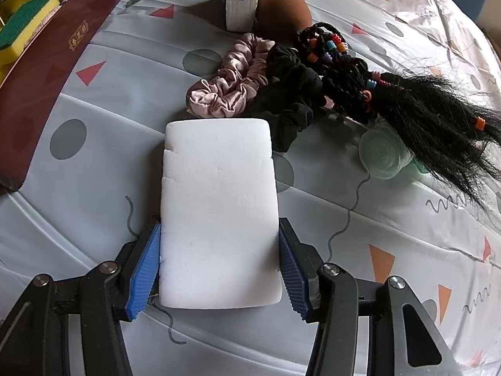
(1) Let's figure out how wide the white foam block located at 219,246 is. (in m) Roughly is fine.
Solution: Roughly 0.06 metres.
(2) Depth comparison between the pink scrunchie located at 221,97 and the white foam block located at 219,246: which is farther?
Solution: The pink scrunchie.
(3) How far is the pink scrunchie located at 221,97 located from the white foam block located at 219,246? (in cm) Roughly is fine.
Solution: Roughly 8 centimetres.
